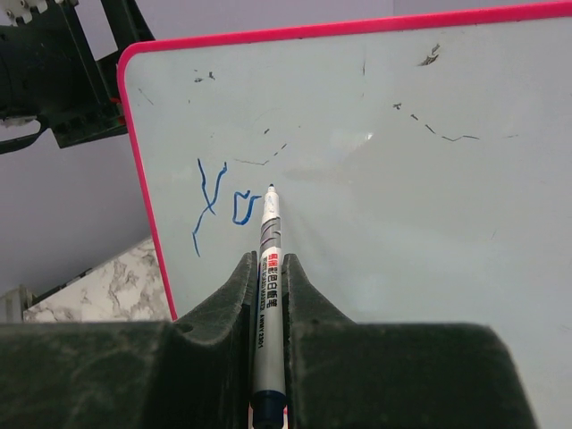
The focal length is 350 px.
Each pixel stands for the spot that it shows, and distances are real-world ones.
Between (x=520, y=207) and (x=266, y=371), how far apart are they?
15.0 centimetres

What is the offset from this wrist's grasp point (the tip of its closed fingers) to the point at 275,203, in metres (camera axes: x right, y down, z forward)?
(-0.001, -0.027, 0.041)

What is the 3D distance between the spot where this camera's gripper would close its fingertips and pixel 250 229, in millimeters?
98

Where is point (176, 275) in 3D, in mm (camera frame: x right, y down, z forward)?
(-94, 49, 293)

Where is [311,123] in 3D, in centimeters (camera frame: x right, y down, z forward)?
(1.3, -5.3, 19.9)

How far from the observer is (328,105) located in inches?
7.54

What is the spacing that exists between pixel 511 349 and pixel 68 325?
23.2cm

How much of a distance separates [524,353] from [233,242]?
19.3cm

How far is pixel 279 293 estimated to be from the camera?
121 millimetres

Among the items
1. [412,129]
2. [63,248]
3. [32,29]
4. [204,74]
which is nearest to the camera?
[412,129]

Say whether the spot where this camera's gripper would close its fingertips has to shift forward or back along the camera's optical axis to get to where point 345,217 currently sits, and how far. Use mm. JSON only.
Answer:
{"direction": "forward", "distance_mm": 62}

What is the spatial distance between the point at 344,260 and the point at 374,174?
2.33 inches

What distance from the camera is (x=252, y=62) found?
0.199m

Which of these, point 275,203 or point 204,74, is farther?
point 204,74

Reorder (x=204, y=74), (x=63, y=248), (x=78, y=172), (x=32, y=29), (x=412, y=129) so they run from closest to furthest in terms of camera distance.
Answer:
1. (x=412, y=129)
2. (x=204, y=74)
3. (x=32, y=29)
4. (x=78, y=172)
5. (x=63, y=248)

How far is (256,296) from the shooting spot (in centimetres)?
11.0

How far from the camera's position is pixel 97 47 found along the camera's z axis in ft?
1.344

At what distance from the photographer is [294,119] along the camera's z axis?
202 mm

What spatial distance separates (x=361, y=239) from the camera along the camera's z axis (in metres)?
0.212

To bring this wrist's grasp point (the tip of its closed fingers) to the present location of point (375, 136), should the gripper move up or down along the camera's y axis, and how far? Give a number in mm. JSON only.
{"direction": "up", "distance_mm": 63}

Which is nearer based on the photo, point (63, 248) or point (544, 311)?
point (544, 311)

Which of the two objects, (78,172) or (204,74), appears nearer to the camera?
(204,74)

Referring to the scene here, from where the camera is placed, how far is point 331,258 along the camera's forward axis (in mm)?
226

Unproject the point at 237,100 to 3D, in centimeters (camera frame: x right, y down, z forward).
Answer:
(-3.1, -7.1, 21.2)

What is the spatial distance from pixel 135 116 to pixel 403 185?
0.621ft

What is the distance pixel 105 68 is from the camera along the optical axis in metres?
0.254

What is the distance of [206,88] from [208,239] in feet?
0.355
